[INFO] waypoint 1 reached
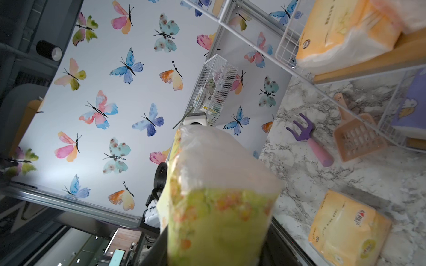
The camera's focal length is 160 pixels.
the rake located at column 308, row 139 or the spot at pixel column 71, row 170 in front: The rake located at column 308, row 139
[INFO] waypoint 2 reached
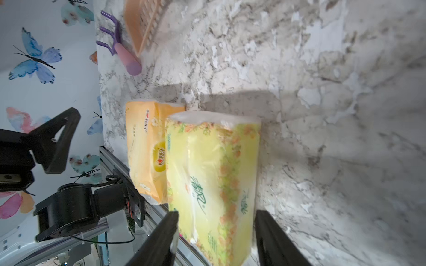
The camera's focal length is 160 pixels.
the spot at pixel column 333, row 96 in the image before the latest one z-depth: 483 mm
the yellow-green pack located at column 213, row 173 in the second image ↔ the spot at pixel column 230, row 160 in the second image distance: 17 mm
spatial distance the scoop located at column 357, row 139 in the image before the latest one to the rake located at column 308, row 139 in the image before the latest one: 125 mm
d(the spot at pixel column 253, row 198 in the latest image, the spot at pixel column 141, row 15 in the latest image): 311 mm
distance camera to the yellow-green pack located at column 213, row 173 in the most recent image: 114 mm
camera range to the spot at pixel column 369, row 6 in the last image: 88 mm
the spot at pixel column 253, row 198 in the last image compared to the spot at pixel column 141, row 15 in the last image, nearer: The spot at pixel column 253, row 198 in the last image
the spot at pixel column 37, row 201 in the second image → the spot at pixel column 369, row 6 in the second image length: 814 mm
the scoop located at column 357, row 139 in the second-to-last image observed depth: 370 mm
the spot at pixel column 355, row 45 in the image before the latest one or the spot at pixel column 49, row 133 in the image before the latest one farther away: The spot at pixel column 49, row 133 in the image before the latest one
